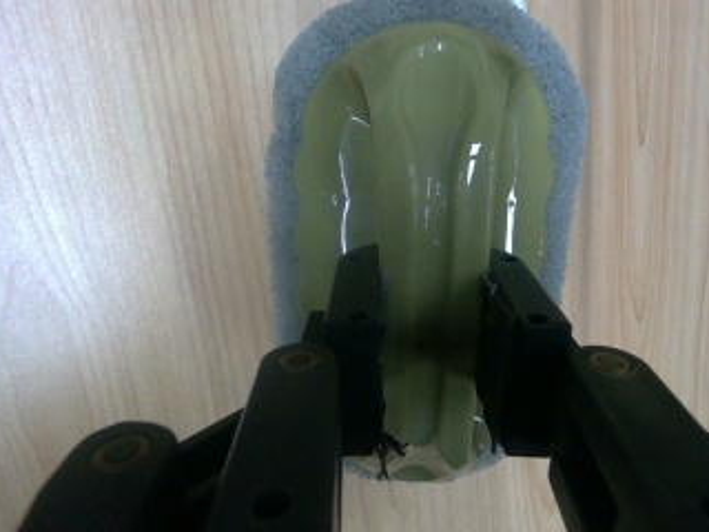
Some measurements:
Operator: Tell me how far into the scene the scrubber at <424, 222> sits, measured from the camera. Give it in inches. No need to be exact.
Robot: ~4 inches.
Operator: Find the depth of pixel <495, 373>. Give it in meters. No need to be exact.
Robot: ~0.08 meters.
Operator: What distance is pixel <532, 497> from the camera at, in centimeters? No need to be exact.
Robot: ~27 centimeters.
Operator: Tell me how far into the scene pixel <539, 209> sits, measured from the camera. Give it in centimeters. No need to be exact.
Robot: ~11 centimeters.
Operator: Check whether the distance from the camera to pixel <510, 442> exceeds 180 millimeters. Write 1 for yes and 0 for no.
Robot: 0
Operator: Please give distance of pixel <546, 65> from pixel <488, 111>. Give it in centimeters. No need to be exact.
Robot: ~4 centimeters.
